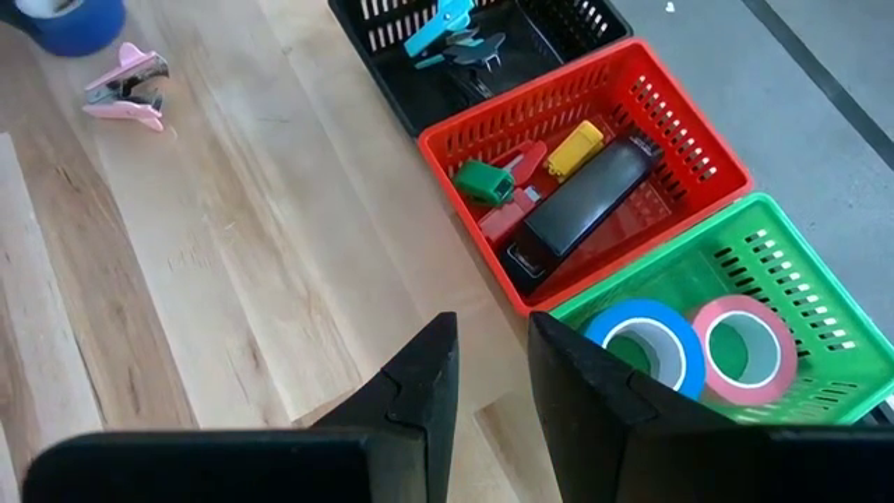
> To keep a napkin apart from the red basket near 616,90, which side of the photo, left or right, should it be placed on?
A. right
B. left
B.
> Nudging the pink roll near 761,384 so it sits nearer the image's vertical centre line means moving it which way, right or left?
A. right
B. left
B.
